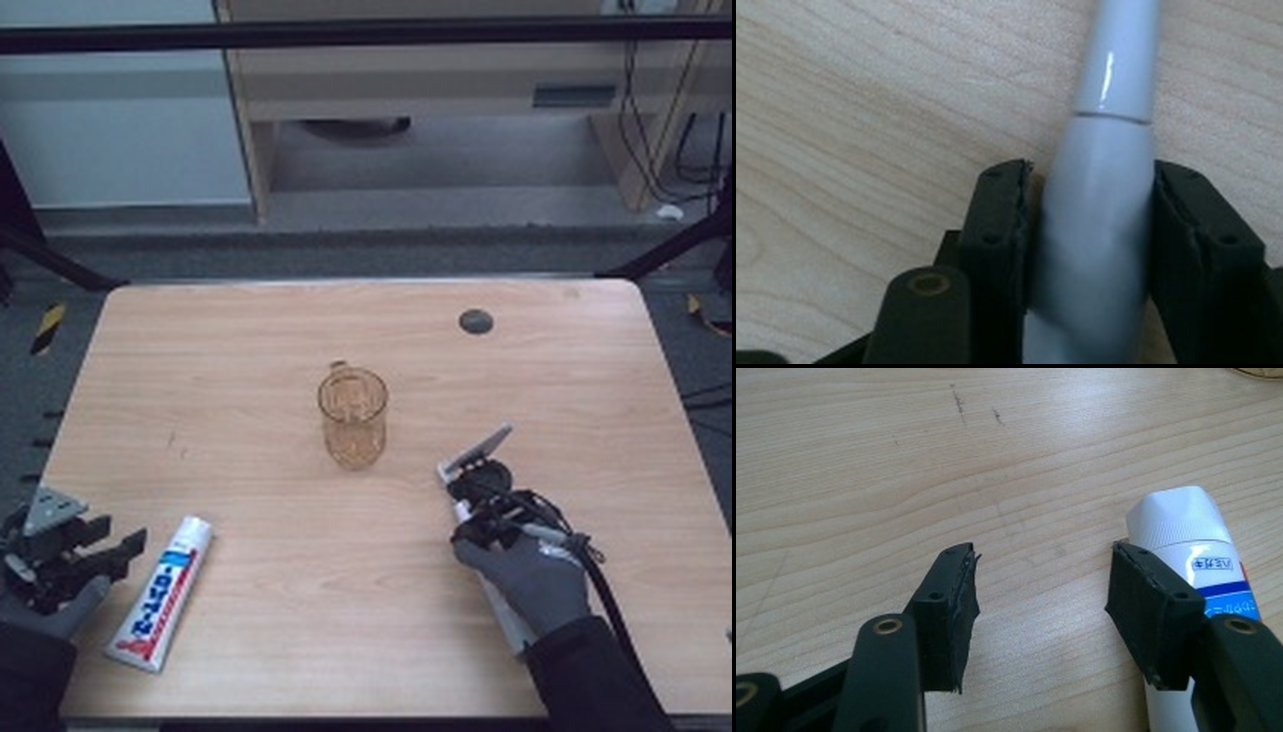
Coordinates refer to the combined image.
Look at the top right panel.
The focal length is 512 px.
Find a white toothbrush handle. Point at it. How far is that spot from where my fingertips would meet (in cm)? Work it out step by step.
Where the fingertips would meet: pixel (1084, 198), depth: about 11.2 cm
White toothbrush handle: pixel (1096, 228), depth: about 8.4 cm
Forward = object depth - fingertip depth = 8.4 - 11.2 = -2.8 cm
Right of the fingertips: about 0.0 cm
Down from the fingertips: about 0.3 cm
Total distance = sqrt(forward^2 + right^2 + down^2) = sqrt((-2.8)^2 + 0.0^2 + 0.3^2) = 2.8 cm
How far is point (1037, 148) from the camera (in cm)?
11.2
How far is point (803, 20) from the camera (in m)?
0.113
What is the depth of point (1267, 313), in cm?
6.6
